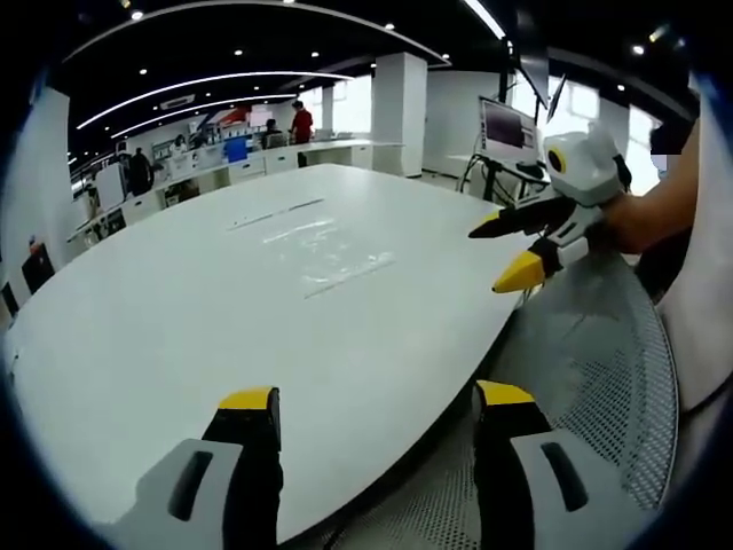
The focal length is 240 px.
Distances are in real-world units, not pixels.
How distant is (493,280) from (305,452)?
0.36 meters

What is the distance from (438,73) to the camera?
3.73 metres

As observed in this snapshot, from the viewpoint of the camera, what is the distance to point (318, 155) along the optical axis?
3277mm

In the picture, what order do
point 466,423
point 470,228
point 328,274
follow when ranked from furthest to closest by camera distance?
1. point 470,228
2. point 328,274
3. point 466,423

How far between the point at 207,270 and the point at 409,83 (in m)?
4.71

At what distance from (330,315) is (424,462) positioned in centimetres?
19.9

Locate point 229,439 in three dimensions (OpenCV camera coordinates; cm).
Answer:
(-5.0, 5.7, 5.9)

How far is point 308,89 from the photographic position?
5462 millimetres

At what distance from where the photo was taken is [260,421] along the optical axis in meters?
0.07

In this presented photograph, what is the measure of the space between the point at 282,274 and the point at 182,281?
0.20 m

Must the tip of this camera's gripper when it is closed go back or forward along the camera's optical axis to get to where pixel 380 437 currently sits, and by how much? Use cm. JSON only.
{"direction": "forward", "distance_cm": 4.7}

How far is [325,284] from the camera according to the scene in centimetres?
34.3

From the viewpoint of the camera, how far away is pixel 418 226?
1.737ft

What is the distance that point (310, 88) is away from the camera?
5421mm

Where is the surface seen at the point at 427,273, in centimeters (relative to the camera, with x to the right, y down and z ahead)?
(8.6, -0.3, 37.6)

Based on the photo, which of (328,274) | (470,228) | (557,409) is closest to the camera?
(557,409)

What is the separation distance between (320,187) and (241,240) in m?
0.43

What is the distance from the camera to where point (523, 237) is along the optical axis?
0.52 meters

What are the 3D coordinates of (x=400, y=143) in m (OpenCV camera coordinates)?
(0.465, -2.250, 3.707)

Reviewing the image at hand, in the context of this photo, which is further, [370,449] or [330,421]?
[330,421]

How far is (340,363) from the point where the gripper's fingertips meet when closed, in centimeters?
12.1

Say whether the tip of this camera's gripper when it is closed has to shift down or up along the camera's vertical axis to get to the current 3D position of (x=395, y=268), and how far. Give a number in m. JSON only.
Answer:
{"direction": "up", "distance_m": 0.061}

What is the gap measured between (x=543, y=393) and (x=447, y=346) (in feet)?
0.40

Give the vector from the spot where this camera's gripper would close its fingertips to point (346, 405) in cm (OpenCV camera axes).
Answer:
(-2.2, 6.7, 7.2)

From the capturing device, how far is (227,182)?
6.926ft

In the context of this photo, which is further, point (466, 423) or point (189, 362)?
point (189, 362)

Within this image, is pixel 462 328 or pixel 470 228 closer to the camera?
pixel 462 328
